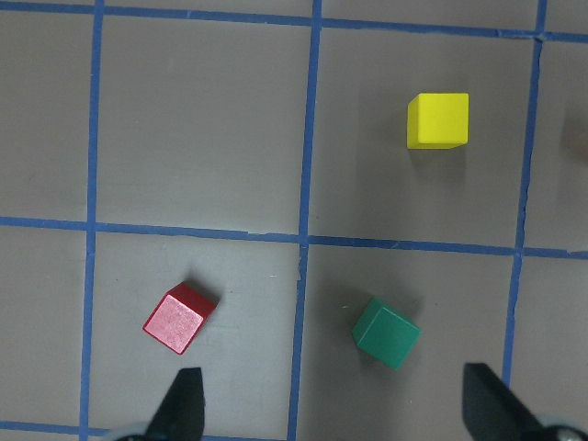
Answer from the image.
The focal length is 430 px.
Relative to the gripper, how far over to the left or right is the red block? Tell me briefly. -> Around 12.9 cm to the left.
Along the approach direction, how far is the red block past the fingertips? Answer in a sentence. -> That'd be 26.3 cm.
